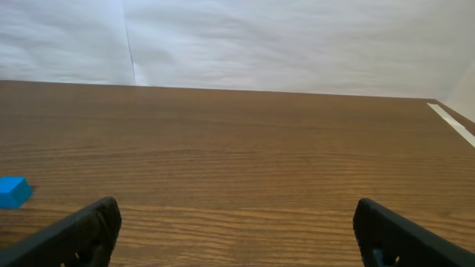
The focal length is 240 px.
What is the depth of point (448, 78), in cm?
63.3
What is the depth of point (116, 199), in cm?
31.7
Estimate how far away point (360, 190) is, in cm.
35.7
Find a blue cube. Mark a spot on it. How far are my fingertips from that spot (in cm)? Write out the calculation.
Where the fingertips would meet: at (237, 210), depth ≈ 9.9 cm
Blue cube: at (13, 190), depth ≈ 28.7 cm
Ahead = object depth - fingertip depth = 28.7 - 9.9 = 18.8 cm
Right of the fingertips ≈ -26.5 cm
Down from the fingertips ≈ 3.5 cm
Straight-line distance = sqrt(ahead^2 + right^2 + down^2) = sqrt(18.8^2 + (-26.5)^2 + 3.5^2) = 32.7 cm
